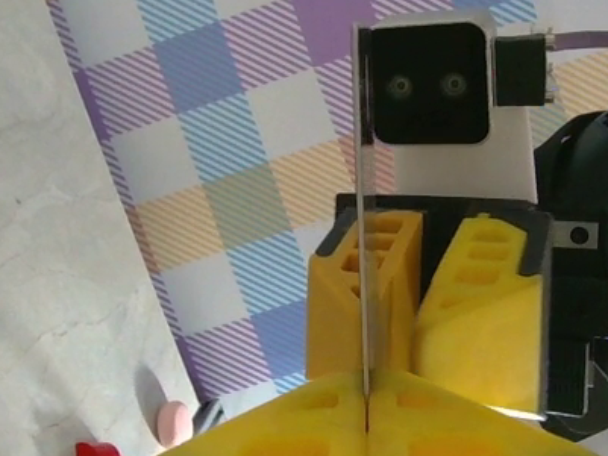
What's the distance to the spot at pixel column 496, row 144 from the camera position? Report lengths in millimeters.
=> 192
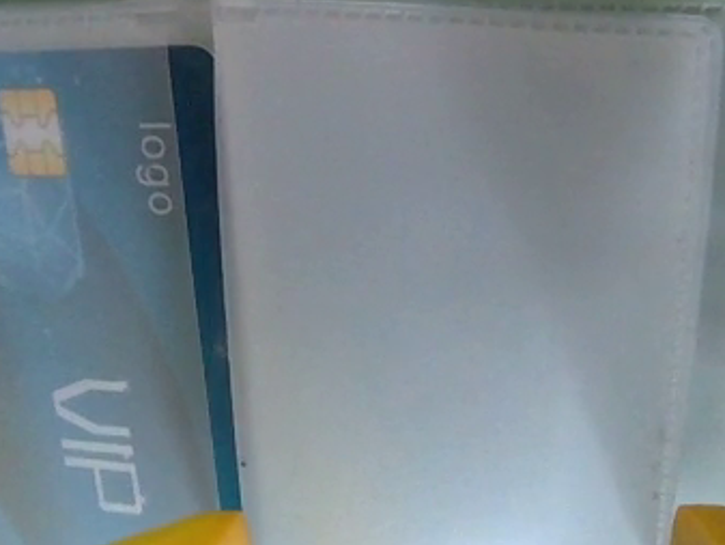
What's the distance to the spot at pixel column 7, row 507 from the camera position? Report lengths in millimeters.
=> 131
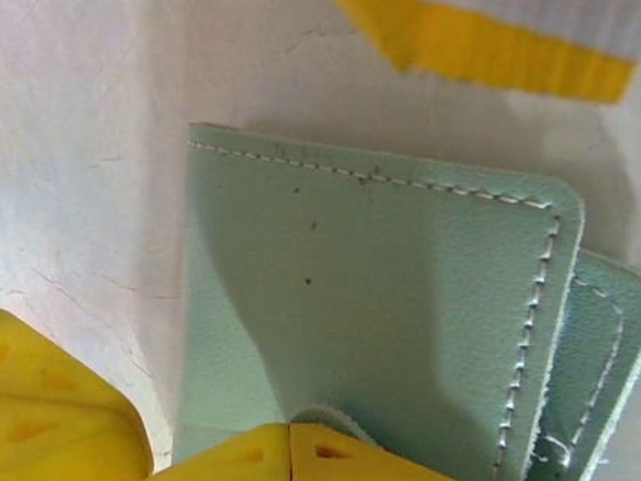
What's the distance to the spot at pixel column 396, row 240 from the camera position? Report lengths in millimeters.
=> 81
